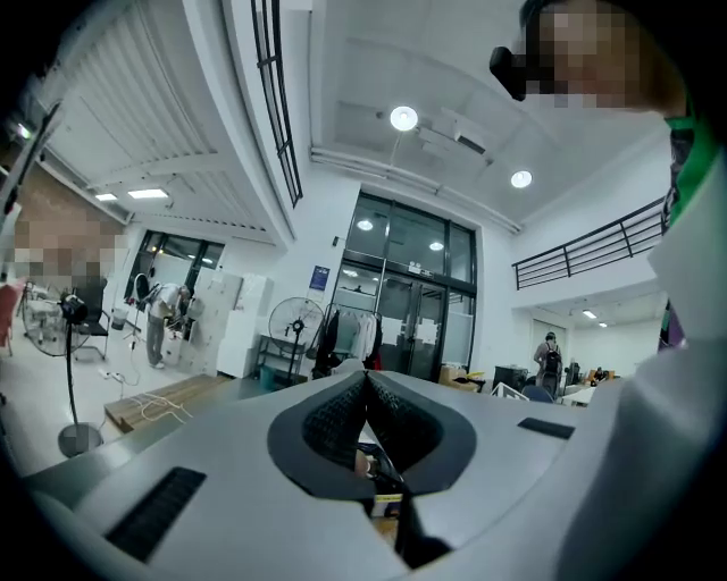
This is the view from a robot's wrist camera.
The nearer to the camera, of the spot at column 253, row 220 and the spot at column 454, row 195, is the spot at column 253, row 220.
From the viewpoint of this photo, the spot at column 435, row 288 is 4.4 m away.
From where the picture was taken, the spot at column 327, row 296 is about 3.4 m away.
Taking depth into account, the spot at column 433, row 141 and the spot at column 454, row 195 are 1.7 m apart.
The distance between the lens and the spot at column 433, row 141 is 3.2 m.
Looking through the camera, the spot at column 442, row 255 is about 4.7 m away.
